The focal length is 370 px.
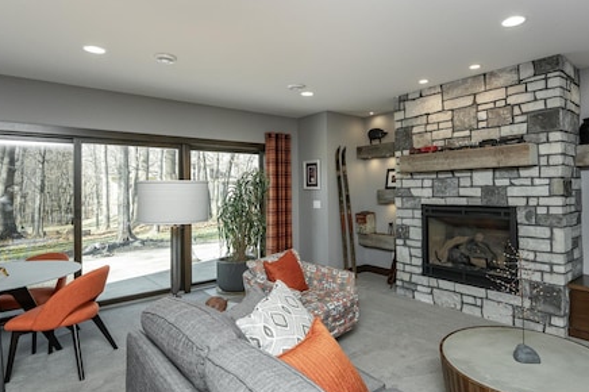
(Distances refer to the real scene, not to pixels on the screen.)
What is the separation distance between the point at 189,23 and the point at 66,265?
2.19 metres

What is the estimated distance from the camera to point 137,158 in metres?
4.63

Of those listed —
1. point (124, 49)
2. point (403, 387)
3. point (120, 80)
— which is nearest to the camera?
point (403, 387)

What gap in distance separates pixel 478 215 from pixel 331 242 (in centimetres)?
221

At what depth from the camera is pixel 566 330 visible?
10.1ft

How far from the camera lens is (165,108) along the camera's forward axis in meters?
4.70

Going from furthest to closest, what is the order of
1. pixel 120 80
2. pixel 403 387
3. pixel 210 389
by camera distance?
pixel 120 80 → pixel 403 387 → pixel 210 389

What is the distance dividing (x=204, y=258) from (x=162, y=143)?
5.36 ft

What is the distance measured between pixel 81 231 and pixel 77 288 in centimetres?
173

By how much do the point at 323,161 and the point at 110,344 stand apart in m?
3.26

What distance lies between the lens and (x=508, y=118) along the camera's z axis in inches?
133

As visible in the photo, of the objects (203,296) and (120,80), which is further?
(203,296)

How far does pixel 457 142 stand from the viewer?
3824 millimetres

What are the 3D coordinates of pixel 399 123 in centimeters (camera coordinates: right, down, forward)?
(130, -89, 441)

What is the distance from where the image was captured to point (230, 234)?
16.5ft

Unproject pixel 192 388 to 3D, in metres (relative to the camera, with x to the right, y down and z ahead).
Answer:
(-0.31, 0.60, 1.23)

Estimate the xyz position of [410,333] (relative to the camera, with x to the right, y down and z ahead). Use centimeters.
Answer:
(105, 122, 330)

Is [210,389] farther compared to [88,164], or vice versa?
[88,164]

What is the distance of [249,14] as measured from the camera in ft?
7.79

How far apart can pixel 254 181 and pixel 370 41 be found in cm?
277

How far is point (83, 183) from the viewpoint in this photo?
4.32 metres

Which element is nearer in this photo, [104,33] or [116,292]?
[104,33]

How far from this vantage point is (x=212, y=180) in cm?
524
